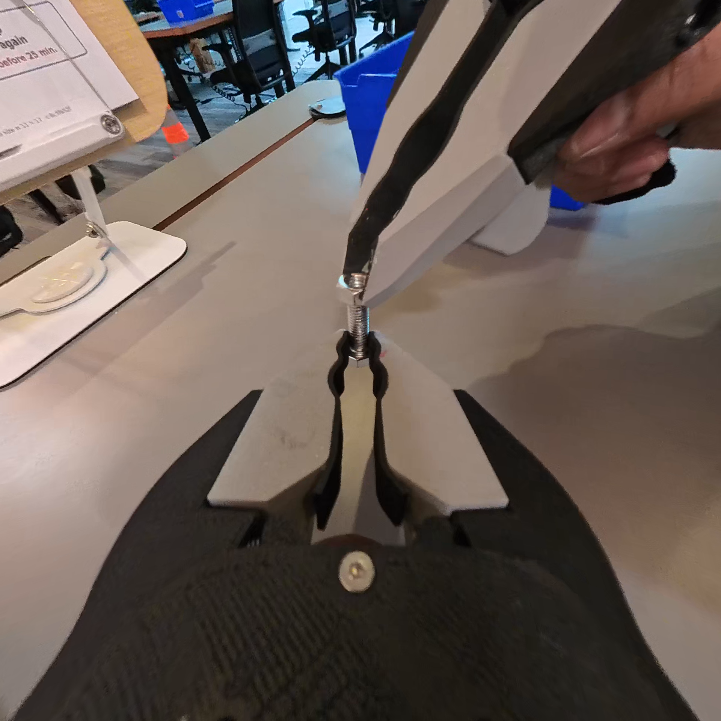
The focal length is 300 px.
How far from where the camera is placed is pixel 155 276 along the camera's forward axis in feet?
1.059

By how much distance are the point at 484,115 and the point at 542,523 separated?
0.103 m

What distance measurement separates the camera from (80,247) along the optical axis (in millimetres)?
374

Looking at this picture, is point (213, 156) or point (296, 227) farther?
point (213, 156)

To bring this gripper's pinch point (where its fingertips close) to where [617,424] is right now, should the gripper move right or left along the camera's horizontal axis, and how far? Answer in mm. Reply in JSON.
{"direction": "right", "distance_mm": 152}

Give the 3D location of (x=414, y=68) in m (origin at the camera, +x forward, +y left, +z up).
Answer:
(0.110, -0.020, 0.106)

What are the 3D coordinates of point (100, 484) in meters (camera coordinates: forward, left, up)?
(0.196, 0.169, -0.080)

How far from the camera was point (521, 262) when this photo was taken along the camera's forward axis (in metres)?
0.269

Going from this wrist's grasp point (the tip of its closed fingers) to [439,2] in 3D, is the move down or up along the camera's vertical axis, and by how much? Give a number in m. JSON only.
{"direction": "up", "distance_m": 0.112}

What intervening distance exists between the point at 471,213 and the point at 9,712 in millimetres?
285

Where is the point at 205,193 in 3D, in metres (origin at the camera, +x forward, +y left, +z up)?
(0.433, 0.222, 0.239)

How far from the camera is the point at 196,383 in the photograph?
235mm

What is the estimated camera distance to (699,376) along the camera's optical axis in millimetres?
189

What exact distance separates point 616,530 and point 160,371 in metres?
0.315

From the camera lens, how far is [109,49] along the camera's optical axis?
0.764 ft

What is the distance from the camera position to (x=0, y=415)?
0.789 feet

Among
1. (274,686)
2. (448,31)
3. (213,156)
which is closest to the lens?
(274,686)

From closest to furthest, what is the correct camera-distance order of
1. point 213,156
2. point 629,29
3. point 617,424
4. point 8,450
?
point 629,29 < point 617,424 < point 8,450 < point 213,156

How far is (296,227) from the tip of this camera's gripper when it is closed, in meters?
0.253

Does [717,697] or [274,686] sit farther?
[717,697]

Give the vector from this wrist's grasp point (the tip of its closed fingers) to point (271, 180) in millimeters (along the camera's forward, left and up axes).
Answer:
(277, 126, 241)

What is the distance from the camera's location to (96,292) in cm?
31.6

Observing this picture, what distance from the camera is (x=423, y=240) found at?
0.098 m

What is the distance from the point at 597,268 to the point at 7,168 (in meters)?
0.434

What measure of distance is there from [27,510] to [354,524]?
210mm

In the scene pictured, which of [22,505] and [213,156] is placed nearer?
[22,505]

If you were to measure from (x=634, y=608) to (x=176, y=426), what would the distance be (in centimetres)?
27.1
